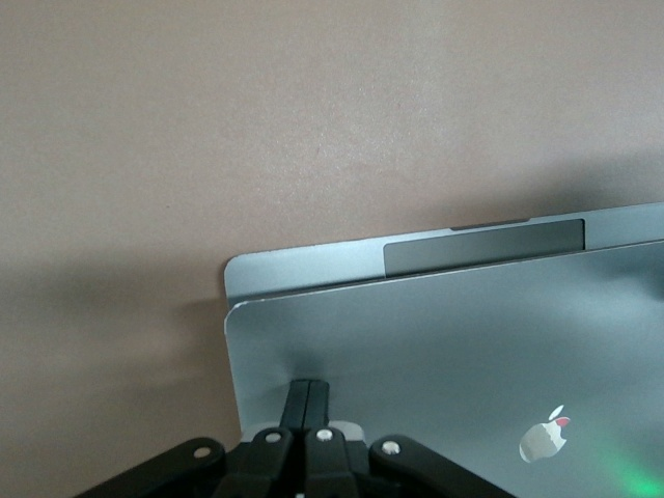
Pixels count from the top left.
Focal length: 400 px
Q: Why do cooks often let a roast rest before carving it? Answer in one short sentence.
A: Resting lets the juices settle back through the meat, so less runs out when it is cut.
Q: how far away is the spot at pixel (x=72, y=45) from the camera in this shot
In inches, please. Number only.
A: 7.0
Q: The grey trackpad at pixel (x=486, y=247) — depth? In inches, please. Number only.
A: 9.3
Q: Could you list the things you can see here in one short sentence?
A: I can see a partly open silver laptop with an apple logo and a trackpad, a black gripper, and a plain beige surface.
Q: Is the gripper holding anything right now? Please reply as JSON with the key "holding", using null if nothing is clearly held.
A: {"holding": null}
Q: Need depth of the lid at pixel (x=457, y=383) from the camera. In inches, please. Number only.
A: 8.1
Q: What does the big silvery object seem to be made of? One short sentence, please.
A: It seems to be made of smooth metal, probably aluminium.
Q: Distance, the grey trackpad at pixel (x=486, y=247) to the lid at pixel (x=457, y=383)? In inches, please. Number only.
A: 3.2
